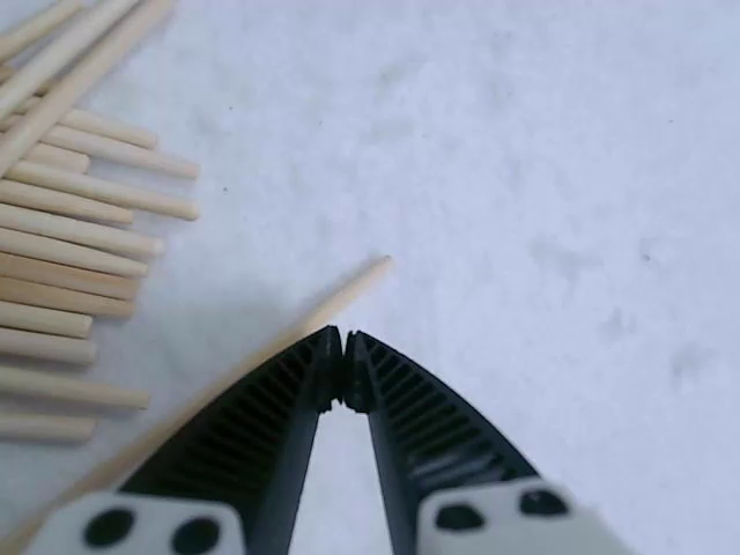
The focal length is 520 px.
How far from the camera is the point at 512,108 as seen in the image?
0.557 feet

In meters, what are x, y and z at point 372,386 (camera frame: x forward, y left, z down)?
(0.106, -0.002, 0.024)

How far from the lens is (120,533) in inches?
2.80

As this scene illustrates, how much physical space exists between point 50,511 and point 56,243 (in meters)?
0.062

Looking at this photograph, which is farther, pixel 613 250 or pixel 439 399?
pixel 613 250

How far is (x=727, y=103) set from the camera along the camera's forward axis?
0.195 metres

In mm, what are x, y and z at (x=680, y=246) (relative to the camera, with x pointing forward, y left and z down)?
(181, -109, -8)

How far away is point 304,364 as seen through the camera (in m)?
0.115

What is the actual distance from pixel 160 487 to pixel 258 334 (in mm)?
59

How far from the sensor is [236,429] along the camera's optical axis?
96 millimetres

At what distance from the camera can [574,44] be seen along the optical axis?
180 millimetres

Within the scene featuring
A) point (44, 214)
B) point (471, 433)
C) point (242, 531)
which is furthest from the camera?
point (44, 214)

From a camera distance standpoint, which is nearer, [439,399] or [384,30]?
[439,399]

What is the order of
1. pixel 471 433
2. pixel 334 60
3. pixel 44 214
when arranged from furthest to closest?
pixel 334 60, pixel 44 214, pixel 471 433

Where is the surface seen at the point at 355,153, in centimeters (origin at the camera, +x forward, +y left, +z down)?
(15.3, 0.2, -3.4)

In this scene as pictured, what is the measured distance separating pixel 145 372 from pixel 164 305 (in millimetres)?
17

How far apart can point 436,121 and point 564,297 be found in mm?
68

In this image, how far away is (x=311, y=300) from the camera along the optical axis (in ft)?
0.472

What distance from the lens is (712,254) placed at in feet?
0.604

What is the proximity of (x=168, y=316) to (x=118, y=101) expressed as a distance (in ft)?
0.187

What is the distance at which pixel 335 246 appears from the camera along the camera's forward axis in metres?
0.148

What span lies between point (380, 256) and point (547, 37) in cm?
9.7

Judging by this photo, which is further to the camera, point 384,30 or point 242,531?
point 384,30
